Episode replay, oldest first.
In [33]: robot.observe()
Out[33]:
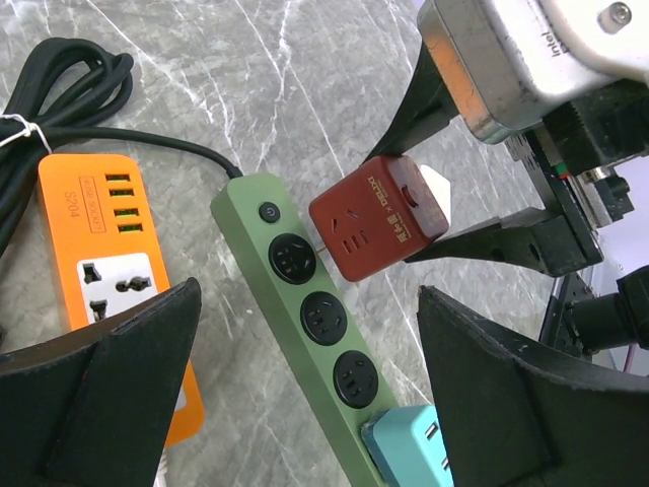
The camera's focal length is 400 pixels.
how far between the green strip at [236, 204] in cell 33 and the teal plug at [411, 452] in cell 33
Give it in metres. 0.180 m
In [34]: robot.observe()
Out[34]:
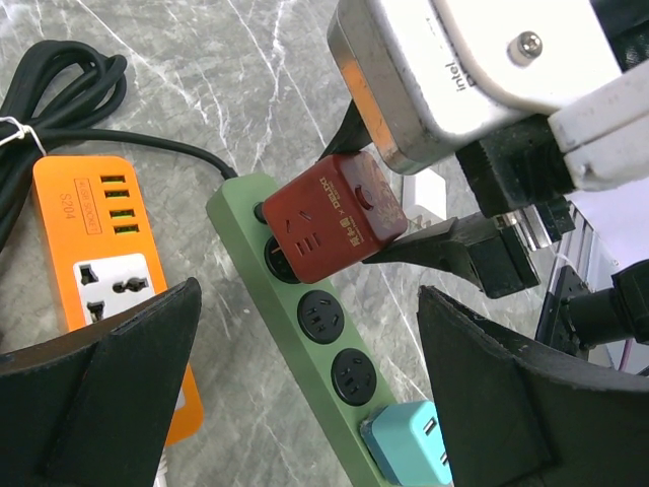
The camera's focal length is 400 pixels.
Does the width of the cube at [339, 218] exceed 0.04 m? yep
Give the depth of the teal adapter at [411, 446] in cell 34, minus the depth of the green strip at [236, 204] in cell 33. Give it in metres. -0.045 m
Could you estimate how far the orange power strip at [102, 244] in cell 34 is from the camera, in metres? 0.204 m
